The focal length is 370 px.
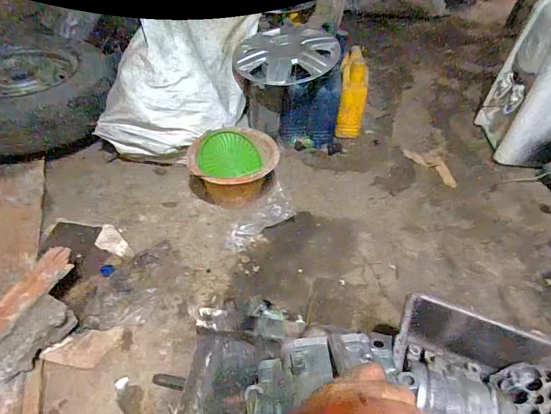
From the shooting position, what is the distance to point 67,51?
48.47 inches

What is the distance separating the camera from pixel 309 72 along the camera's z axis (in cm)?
112.1

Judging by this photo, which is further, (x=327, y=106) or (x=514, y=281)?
(x=327, y=106)

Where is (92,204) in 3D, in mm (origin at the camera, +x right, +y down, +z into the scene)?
(-541, -9, 1082)

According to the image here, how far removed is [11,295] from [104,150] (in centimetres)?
63.9

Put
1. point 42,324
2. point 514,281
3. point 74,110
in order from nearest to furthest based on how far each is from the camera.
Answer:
1. point 42,324
2. point 514,281
3. point 74,110

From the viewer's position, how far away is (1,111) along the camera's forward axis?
3.790ft

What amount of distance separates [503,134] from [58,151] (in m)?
1.541

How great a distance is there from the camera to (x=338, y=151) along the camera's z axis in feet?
4.386

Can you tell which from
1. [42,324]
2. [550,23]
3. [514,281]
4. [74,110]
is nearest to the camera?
[42,324]

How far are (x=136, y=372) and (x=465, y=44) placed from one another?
2062 mm

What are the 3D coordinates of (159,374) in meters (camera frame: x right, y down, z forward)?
(-0.247, 0.356, 0.777)

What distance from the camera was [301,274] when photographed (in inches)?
38.08

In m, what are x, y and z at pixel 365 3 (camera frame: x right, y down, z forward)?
(0.489, -1.111, 1.995)

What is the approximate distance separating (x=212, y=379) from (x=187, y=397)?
1.24 inches

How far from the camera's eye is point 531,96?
1.166m

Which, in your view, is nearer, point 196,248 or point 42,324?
point 42,324

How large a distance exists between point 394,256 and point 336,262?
17.4 cm

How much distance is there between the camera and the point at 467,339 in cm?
63.9

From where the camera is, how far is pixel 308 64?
44.37 inches

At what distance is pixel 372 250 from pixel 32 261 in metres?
0.886

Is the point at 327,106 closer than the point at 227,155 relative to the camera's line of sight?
No

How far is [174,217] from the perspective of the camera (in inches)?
42.02
